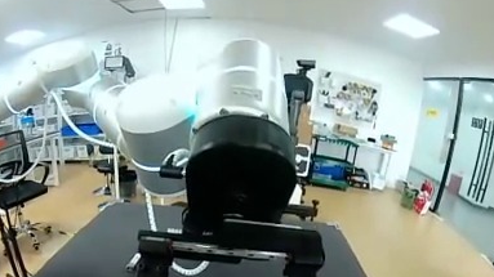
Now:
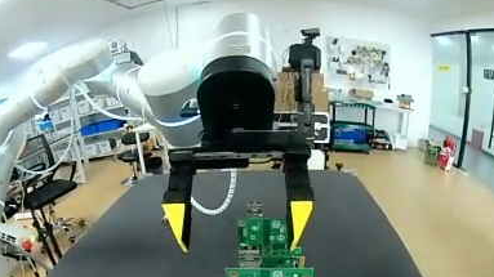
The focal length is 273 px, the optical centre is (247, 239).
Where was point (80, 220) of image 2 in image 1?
[47, 226]
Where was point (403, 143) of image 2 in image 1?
[380, 183]
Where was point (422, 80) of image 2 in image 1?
[408, 122]
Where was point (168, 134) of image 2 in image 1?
[144, 176]
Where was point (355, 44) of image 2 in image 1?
[347, 80]
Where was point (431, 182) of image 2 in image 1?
[405, 226]
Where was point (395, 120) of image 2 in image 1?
[376, 160]
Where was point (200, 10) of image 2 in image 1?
[201, 26]
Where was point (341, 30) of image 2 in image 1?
[335, 64]
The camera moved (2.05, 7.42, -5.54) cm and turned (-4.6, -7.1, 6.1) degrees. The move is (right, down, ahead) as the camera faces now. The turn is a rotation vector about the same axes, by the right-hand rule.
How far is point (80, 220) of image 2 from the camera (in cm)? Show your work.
In image 1: (47, 226)
Lens distortion: too large to triangulate
Depth ≈ 229.4 cm
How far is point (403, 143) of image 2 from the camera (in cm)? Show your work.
In image 1: (380, 183)
Lens distortion: too large to triangulate
Depth ≈ 368.8 cm
